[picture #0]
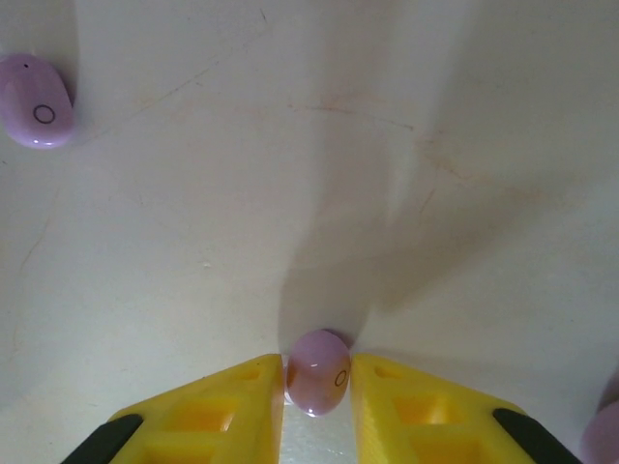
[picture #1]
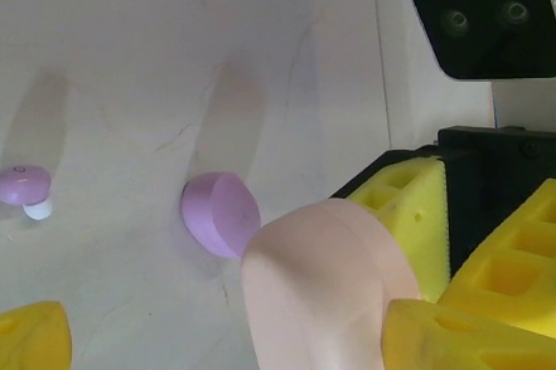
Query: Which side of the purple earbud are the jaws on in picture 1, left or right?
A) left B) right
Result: B) right
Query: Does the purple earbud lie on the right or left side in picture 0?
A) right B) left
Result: B) left
